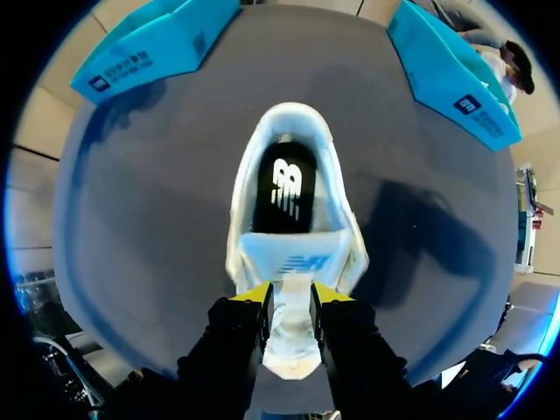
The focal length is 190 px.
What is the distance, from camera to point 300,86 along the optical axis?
0.758 ft

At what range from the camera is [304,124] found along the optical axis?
4.62 inches

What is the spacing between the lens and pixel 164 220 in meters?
0.210

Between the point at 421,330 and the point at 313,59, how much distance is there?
525 mm

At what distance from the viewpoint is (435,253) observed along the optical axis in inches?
9.28

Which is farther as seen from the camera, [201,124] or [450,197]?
[450,197]

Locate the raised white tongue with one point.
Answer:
[290,301]

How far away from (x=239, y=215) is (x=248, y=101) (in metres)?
0.188

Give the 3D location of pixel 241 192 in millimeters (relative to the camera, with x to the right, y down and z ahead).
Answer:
(-38, -18, 135)

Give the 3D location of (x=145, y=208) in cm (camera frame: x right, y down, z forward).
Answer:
(-21.7, -1.0, 20.9)

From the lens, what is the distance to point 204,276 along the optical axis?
21.1cm

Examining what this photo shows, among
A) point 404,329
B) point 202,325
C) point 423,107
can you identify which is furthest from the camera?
point 423,107

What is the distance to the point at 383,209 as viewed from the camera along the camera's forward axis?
231 mm

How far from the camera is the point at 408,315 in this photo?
0.749ft

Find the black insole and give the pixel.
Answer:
(287, 185)

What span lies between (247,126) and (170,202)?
0.148 m

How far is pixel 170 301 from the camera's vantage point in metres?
0.205

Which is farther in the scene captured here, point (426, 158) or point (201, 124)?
point (426, 158)

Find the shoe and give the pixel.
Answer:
(292, 206)

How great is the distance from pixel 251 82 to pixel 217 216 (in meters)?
0.209
